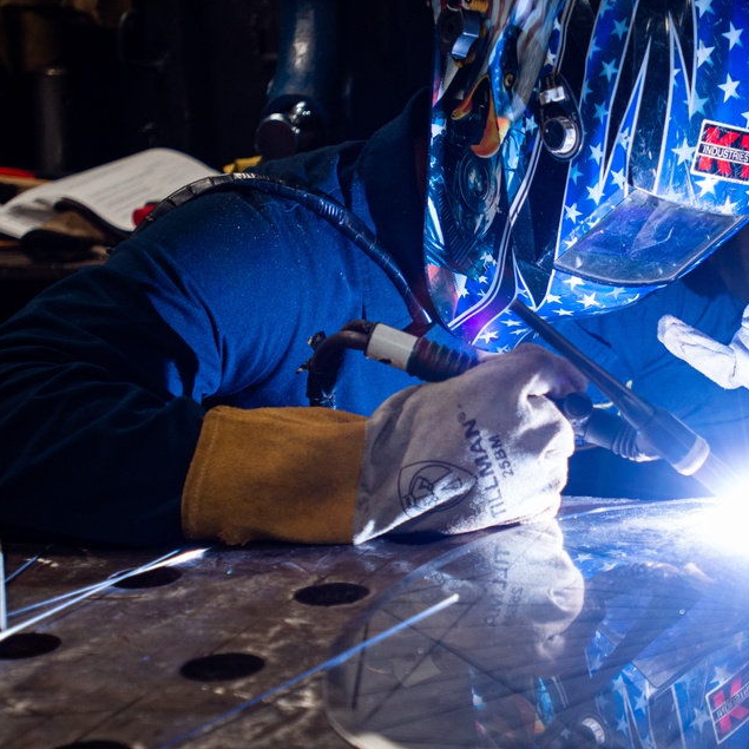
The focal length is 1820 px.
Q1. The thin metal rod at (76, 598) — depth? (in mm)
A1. 991 mm

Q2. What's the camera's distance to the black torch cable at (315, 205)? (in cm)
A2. 129.2 cm

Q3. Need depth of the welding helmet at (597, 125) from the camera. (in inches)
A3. 47.0 in

